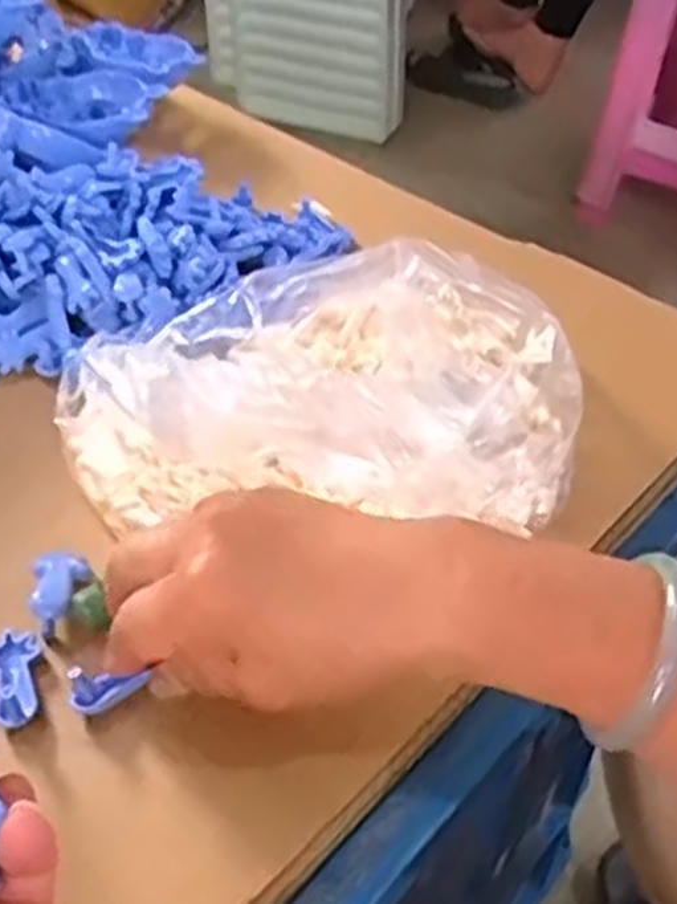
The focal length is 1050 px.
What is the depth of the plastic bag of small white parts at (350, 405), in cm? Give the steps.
Edge pixels: (58, 388), (582, 384)
Physical span ~ 23.0 cm
Apparent span = sqrt((582 - 58)**2 + (388 - 384)**2) = 524 px
Distance from the camera = focal length * physical span / apparent span = 1050 * 23.0 / 524 = 46.1 cm
